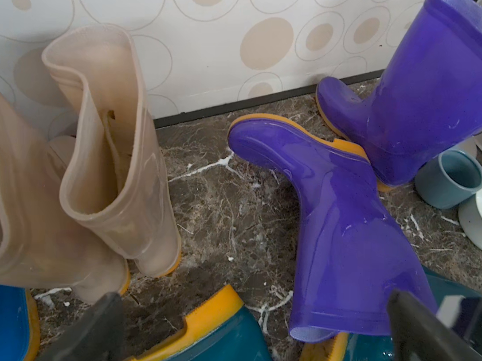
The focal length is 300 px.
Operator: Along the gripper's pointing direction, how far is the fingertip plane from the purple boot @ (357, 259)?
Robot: 179 mm along the approach axis.
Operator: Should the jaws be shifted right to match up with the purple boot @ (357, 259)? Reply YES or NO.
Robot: YES.
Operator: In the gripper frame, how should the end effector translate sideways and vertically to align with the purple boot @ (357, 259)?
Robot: Move the gripper 115 mm right and 175 mm down.
